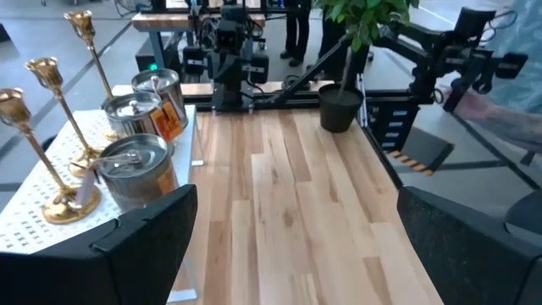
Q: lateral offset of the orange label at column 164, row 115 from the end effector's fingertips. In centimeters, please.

left 16.4 cm

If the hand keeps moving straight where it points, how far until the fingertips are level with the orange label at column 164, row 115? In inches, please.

approximately 11.2 in

